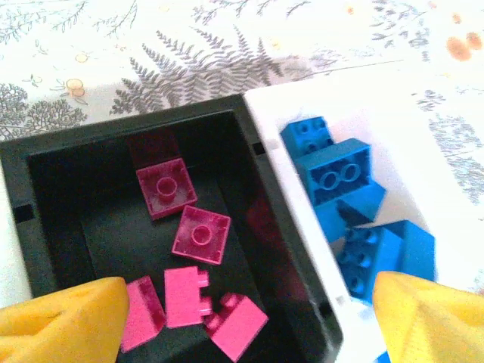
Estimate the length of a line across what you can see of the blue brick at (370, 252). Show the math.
Actual size ≈ 4.7 cm
Edge pixels: (355, 296), (380, 226)
Apparent size = √((380 − 355)² + (296 − 226)²) = 74 px
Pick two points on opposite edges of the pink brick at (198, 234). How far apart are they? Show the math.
Actual size ≈ 3.2 cm
Edge pixels: (179, 229), (225, 242)
Apparent size = √((225 − 179)² + (242 − 229)²) = 48 px
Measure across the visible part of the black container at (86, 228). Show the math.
Actual size ≈ 11.9 cm
Edge pixels: (30, 279), (294, 226)
Apparent size = √((294 − 30)² + (279 − 226)²) = 269 px
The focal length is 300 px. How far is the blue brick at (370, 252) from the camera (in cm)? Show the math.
Distance = focal length × actual size / apparent size = 300 × 4.7 / 74 = 19.1 cm
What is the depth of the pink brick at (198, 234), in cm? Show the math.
Distance = focal length × actual size / apparent size = 300 × 3.2 / 48 = 20.0 cm
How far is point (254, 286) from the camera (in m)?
0.213
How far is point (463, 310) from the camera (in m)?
0.070
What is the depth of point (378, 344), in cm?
18.8
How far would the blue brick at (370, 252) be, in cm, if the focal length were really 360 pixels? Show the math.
Distance = focal length × actual size / apparent size = 360 × 4.7 / 74 = 22.9 cm
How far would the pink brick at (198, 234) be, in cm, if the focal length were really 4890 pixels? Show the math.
Distance = focal length × actual size / apparent size = 4890 × 3.2 / 48 = 326.0 cm
